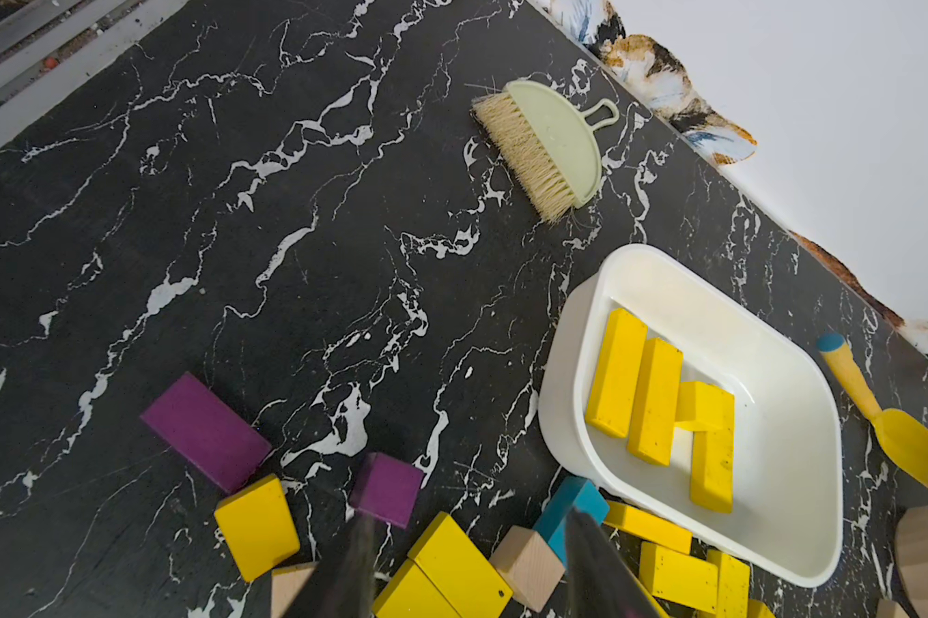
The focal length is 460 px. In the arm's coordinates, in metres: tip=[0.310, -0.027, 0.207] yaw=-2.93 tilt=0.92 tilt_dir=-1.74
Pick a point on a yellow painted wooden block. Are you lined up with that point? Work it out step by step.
Yellow painted wooden block: at (412, 608)
Where the gripper would land if lowered straight down: (322, 492)
Error right in the image: about 0.051 m
Error up in the image: about -0.056 m
Image right, in the arm's axes = (cos(yaw), sin(yaw)) = (cos(-2.93), sin(-2.93)) = (-0.978, -0.210)
Image up, in the arm's axes = (-sin(yaw), cos(yaw)) = (0.210, -0.978)
Move = error right * image right + error up * image up = 0.051 * (-0.978, -0.210) + (-0.056) * (0.210, -0.978) = (-0.062, 0.044) m
Target = tip + move = (0.310, -0.027) + (-0.062, 0.044) = (0.248, 0.017) m
Length of the move = sqrt((-0.062)^2 + 0.044^2) = 0.076 m
Lined up (within 0.02 m)? 0.076 >= 0.02, so no
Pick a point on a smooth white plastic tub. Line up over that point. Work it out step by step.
Smooth white plastic tub: at (780, 529)
Where the gripper would land if lowered straight down: (322, 492)
Error right in the image: about 0.334 m
Error up in the image: about -0.031 m
Image right, in the arm's axes = (cos(yaw), sin(yaw)) = (cos(-2.93), sin(-2.93)) = (-0.978, -0.210)
Image up, in the arm's axes = (-sin(yaw), cos(yaw)) = (0.210, -0.978)
Move = error right * image right + error up * image up = 0.334 * (-0.978, -0.210) + (-0.031) * (0.210, -0.978) = (-0.333, -0.040) m
Target = tip + move = (0.310, -0.027) + (-0.333, -0.040) = (-0.023, -0.067) m
Length of the move = sqrt((-0.333)^2 + (-0.040)^2) = 0.335 m
Lined up before moving (within 0.02 m)? 0.335 >= 0.02, so no
